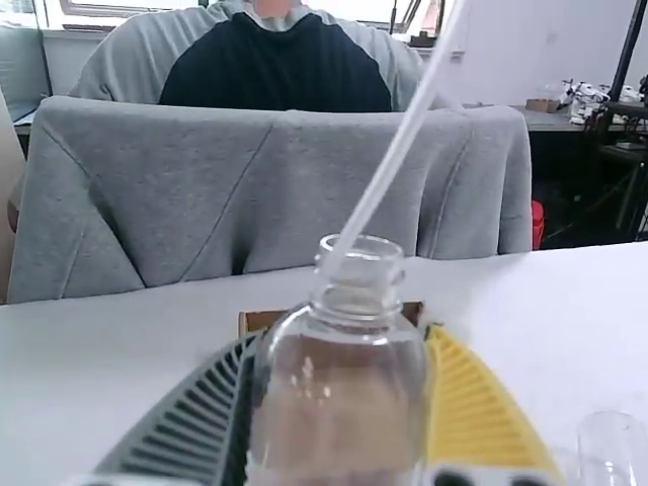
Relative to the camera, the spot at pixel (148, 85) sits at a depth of fifty-four centimetres.
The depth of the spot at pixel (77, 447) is thirty-one centimetres.
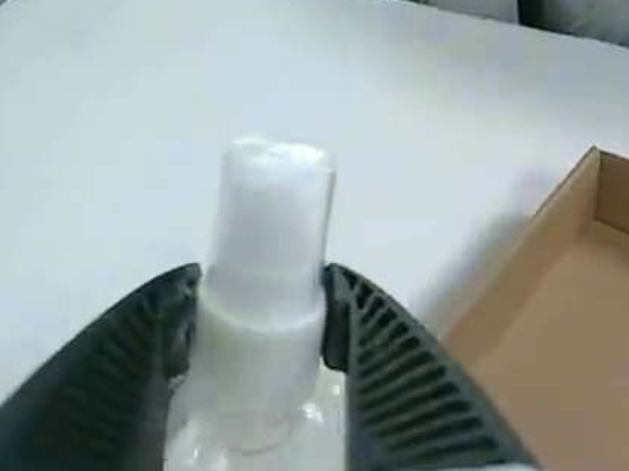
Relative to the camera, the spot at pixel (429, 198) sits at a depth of forty-one centimetres.
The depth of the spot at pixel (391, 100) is forty-eight centimetres.
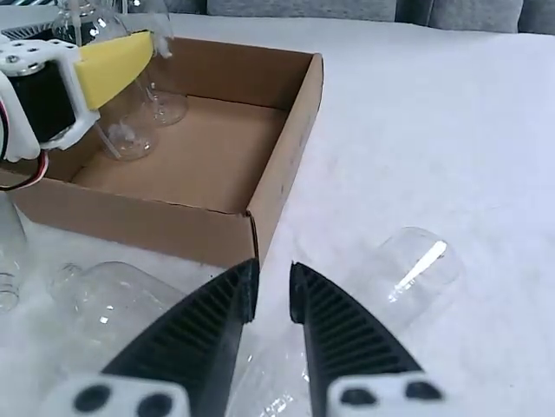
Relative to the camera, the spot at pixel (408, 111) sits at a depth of thirty-two centimetres.
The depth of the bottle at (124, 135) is thirty centimetres.
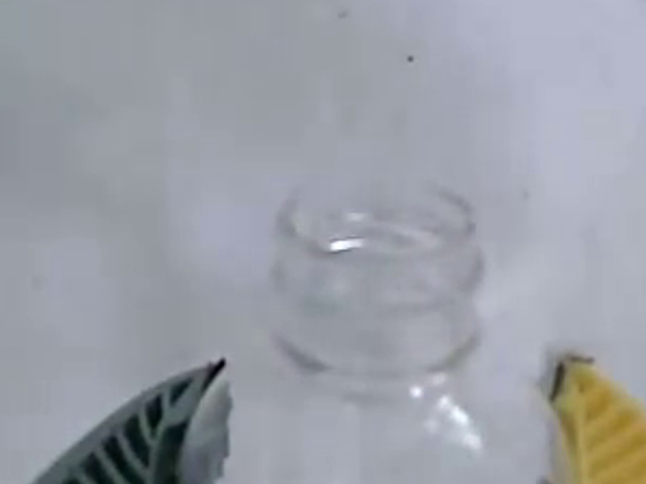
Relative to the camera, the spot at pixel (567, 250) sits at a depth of sixteen centimetres.
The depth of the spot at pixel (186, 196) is fifteen centimetres.
